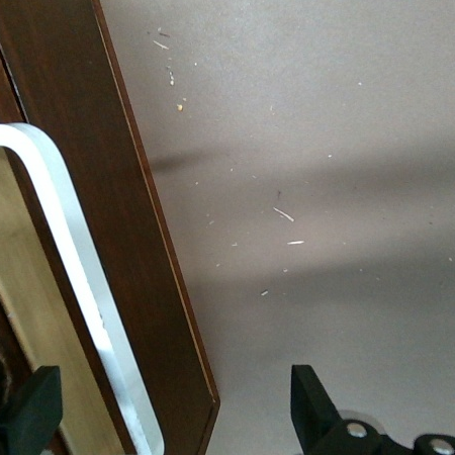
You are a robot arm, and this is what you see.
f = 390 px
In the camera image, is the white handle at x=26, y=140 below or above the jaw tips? In the camera image, the white handle at x=26, y=140 is above the jaw tips.
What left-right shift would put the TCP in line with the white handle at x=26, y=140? Should be 4.9 centimetres left.
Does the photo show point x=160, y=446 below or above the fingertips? In the photo, point x=160, y=446 is below the fingertips.
